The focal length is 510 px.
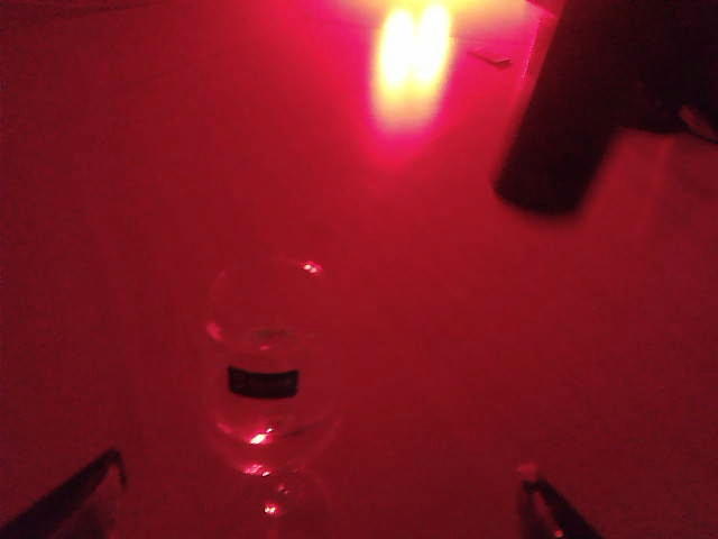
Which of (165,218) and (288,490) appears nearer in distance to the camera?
(288,490)

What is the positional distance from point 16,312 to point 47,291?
1.33 inches

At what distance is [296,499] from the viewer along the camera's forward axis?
379 mm

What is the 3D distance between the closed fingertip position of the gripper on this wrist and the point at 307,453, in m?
0.169

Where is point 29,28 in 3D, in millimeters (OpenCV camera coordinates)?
(-654, -467, 979)

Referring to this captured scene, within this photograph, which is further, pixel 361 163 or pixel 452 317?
pixel 361 163

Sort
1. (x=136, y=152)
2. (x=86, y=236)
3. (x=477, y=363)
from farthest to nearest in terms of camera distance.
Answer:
(x=136, y=152) > (x=86, y=236) > (x=477, y=363)

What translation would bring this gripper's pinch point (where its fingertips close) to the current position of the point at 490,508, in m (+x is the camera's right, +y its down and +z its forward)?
(0.101, 0.140, 0.290)

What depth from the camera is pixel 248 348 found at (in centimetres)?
20.6

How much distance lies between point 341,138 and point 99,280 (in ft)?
1.332

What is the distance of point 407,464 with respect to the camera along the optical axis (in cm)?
40.5

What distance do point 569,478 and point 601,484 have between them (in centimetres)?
2.6

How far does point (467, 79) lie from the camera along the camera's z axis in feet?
3.247

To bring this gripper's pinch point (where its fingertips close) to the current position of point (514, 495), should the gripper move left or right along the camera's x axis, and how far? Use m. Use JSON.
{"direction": "right", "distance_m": 0.122}

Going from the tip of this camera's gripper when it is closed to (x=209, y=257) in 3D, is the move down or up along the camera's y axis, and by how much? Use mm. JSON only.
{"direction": "up", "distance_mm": 52}

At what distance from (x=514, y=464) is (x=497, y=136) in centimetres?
56.7

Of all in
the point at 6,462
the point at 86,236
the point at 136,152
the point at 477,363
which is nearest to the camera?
the point at 6,462

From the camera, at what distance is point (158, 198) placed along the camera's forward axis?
2.076 feet

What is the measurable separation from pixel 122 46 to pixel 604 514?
41.10 inches

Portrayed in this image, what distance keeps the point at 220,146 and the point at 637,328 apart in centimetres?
58.3

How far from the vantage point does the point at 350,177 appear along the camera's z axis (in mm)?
701

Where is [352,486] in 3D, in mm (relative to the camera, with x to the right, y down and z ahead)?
(-12, 164, 389)

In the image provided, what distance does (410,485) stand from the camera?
39.3 cm

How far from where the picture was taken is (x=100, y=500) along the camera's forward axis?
0.089m

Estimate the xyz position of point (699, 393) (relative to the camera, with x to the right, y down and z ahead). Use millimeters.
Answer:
(312, 116, 482)

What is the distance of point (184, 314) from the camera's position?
500 mm
